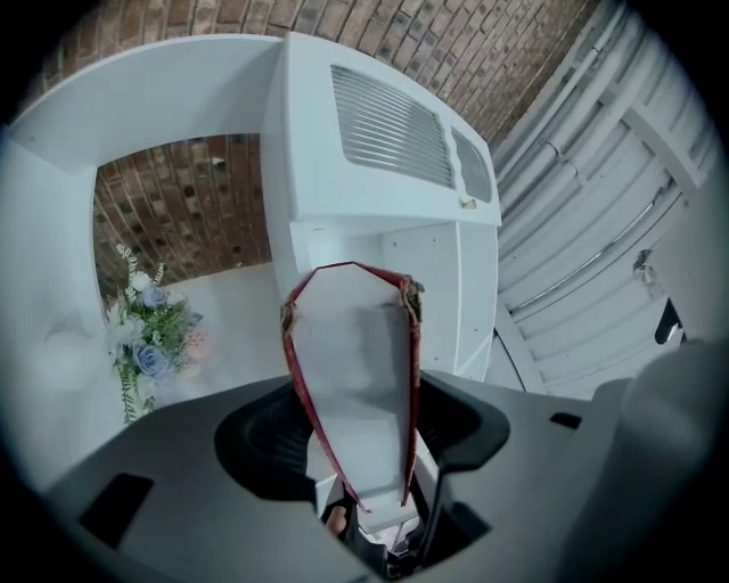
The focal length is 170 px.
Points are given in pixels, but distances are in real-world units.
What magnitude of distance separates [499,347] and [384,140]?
180.0 cm

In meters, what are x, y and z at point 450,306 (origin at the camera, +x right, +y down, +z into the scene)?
(0.214, 0.043, 0.394)

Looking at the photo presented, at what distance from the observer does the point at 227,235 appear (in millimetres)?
611

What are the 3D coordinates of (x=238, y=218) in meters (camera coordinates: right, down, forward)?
(-0.507, -0.292, 0.586)

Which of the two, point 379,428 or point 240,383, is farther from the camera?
point 240,383

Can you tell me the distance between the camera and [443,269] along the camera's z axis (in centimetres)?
38.7

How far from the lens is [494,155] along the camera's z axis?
836 millimetres

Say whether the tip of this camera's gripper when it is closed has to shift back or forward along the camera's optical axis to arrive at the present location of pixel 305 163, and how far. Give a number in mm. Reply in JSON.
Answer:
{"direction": "forward", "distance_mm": 31}

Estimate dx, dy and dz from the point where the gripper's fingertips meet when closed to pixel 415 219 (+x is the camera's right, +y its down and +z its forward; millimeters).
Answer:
(76, -167, 150)

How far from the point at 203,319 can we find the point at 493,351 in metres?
2.09

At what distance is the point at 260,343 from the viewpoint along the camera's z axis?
2.318 feet

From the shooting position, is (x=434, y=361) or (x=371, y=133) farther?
(x=434, y=361)

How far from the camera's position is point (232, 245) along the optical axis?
66.1 cm

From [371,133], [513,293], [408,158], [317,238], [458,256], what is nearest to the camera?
[371,133]

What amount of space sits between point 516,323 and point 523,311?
147 mm

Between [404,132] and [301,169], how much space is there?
8.37 inches

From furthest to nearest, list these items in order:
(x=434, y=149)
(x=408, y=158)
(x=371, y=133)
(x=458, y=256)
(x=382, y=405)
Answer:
(x=458, y=256) > (x=434, y=149) > (x=408, y=158) > (x=371, y=133) > (x=382, y=405)

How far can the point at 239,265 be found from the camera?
770mm

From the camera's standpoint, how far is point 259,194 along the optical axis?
0.56m

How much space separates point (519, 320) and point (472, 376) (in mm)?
1174

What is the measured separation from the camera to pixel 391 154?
20.9 cm

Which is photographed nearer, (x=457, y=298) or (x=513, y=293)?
(x=457, y=298)

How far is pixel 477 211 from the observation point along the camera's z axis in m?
0.36

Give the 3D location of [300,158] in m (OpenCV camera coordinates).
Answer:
(-0.061, -0.126, 0.138)

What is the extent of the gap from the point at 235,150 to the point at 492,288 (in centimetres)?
102.5

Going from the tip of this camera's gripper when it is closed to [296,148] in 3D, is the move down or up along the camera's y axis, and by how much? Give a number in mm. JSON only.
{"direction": "up", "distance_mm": 191}

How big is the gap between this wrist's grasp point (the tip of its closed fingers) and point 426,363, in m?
0.46
